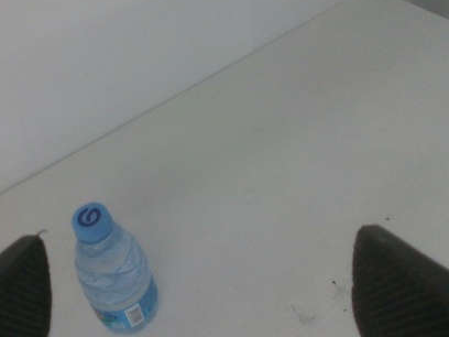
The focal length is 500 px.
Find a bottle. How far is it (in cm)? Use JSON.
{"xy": [117, 282], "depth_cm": 43.8}
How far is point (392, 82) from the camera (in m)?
0.706
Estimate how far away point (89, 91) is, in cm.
65.7
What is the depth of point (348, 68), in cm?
73.9
